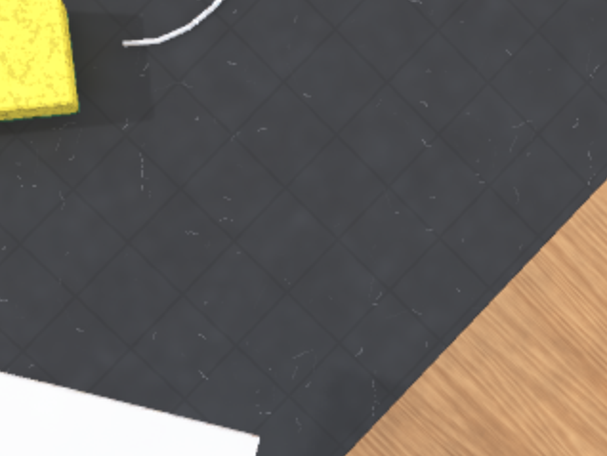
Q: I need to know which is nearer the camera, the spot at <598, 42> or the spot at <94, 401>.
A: The spot at <94, 401>
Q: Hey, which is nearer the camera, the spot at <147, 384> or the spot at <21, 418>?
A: The spot at <21, 418>
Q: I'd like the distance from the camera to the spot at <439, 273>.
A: 62.6 centimetres
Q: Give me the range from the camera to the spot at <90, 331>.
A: 58.2 centimetres
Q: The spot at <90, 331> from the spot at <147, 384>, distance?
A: 5.7 centimetres
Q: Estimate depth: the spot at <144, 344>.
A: 58.8 centimetres
